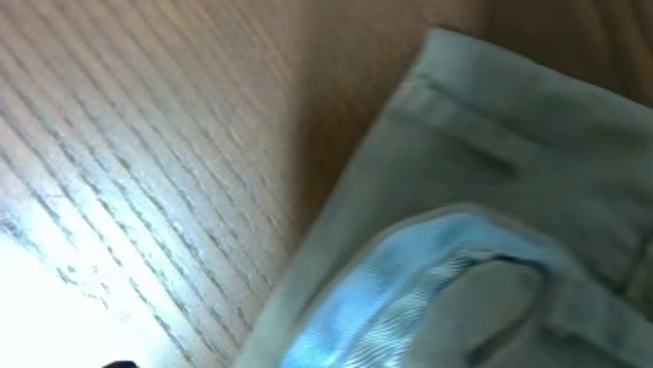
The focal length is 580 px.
- the point at <354, 246> distance from lens (inches): 7.7
- range to the point at <581, 117> (inches): 7.7
- depth reading for the point at <32, 0> (inches): 7.1
- the point at <119, 82> depth from viewpoint (inches): 7.3
- measured depth of the point at <264, 294> (inches): 7.7
